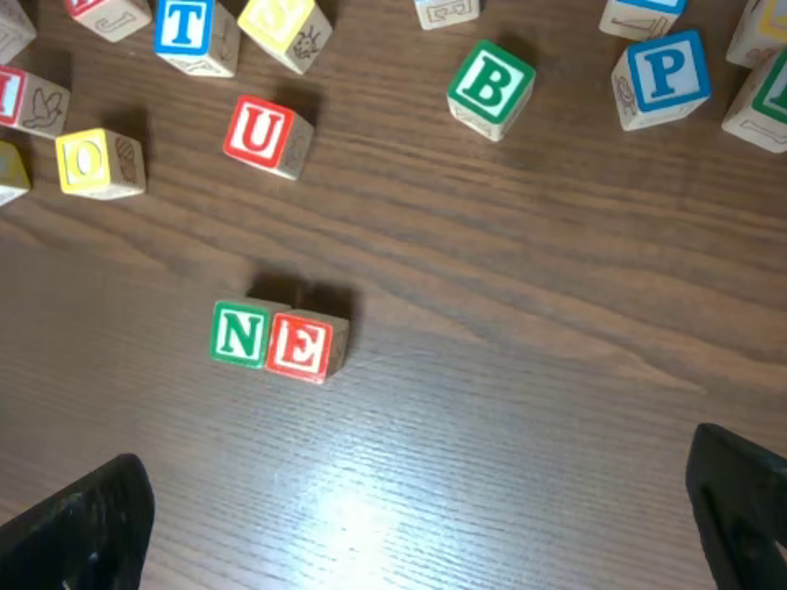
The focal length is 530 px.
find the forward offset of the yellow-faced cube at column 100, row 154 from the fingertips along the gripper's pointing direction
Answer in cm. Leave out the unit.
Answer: 20.4
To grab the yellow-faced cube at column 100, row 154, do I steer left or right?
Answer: left
